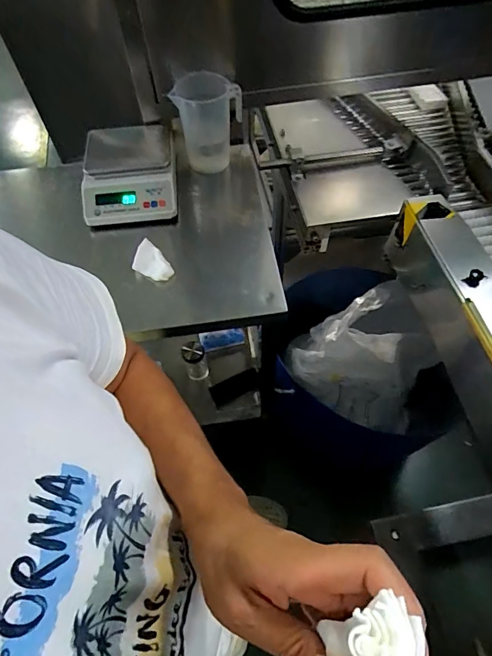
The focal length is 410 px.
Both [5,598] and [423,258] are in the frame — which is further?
[423,258]

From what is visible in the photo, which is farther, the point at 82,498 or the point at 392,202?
the point at 392,202

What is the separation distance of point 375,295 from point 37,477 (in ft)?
3.37

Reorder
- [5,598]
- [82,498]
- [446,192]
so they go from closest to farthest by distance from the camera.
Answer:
[5,598] → [82,498] → [446,192]

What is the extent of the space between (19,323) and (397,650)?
268 millimetres

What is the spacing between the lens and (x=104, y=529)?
251 millimetres

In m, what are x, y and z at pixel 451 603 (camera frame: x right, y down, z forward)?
(0.602, 0.807, 1.214)

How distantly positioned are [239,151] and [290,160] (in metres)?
0.12

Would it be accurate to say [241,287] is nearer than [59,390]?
No

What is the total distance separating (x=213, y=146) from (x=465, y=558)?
1344 mm

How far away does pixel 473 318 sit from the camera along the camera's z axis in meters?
0.71

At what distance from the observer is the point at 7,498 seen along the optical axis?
0.20 meters

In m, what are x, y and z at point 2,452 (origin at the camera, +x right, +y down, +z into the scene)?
(-0.125, 0.064, 0.211)

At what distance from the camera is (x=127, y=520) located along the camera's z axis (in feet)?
0.88

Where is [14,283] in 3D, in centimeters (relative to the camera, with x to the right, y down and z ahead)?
(-14.6, -2.8, 26.2)

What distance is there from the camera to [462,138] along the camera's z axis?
40.39 inches

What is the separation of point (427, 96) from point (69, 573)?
129.2 centimetres

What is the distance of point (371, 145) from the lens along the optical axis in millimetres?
993

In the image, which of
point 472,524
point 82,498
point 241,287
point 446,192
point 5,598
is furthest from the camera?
point 472,524

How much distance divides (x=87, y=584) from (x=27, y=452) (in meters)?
0.08

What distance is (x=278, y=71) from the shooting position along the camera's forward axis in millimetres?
1059

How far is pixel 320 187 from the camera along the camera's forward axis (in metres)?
1.02

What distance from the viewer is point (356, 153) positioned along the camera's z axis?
0.99 meters
